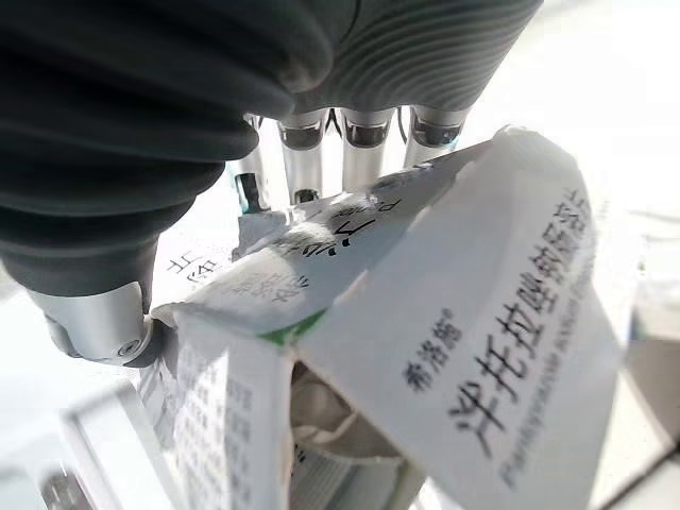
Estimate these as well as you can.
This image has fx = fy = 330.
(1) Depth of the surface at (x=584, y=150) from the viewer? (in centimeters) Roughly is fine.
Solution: 73 cm
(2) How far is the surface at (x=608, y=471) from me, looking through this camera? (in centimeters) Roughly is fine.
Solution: 68 cm
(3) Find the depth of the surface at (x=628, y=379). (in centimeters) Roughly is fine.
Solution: 70 cm
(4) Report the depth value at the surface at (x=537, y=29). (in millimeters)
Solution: 731 mm
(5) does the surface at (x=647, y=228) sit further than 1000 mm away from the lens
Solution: No
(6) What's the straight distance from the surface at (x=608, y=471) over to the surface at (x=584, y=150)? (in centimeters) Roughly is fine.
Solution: 69 cm
